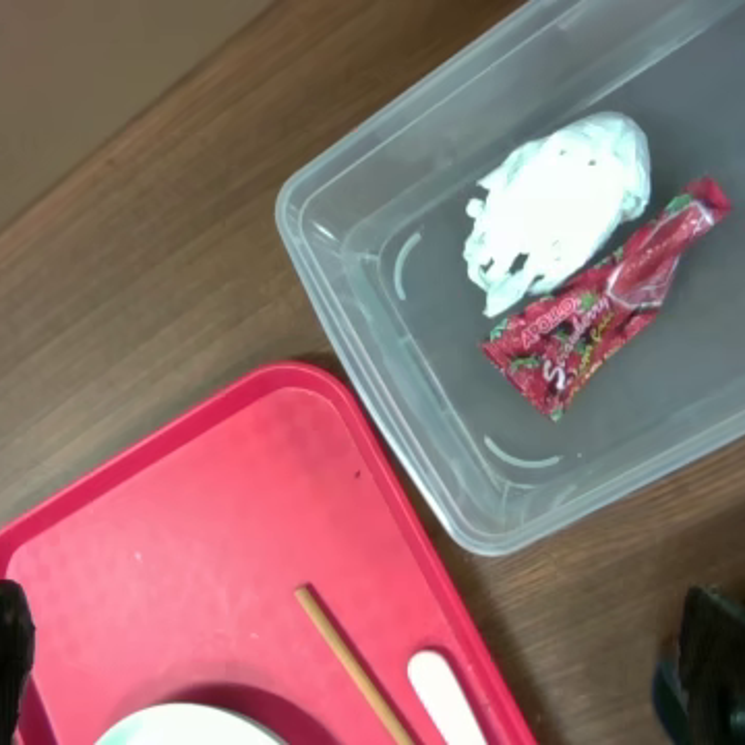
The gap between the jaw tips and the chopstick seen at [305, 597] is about 30.4 cm.
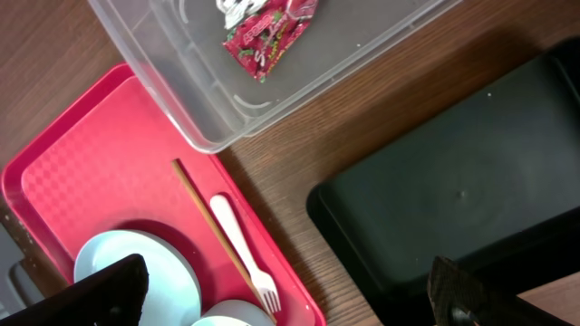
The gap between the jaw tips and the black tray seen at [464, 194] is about 26.8 cm.
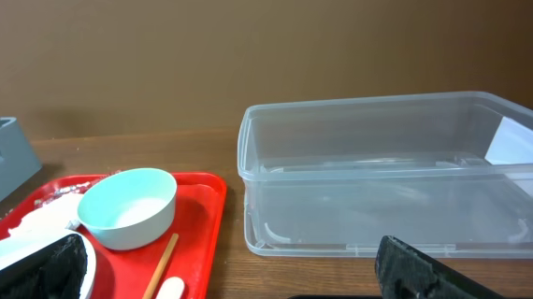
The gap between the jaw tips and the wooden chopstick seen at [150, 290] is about 23.7 cm.
